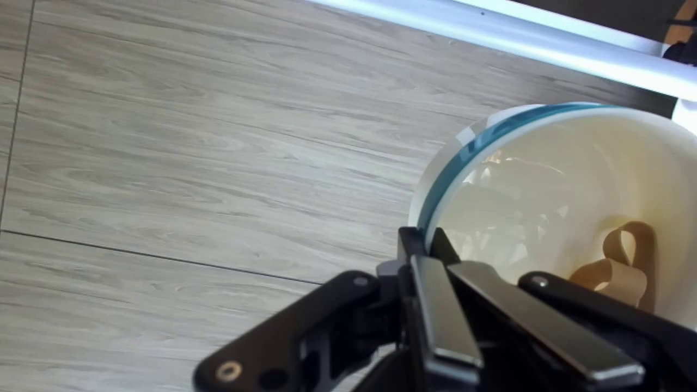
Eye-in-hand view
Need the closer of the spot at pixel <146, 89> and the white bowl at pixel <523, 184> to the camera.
white bowl at pixel <523, 184>

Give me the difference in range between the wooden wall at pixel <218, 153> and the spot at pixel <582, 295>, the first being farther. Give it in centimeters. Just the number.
120

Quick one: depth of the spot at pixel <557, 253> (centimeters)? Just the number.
20

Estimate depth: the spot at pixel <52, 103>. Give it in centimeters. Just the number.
125

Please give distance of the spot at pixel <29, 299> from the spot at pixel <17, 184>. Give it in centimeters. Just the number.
36

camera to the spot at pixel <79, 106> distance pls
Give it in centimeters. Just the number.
126

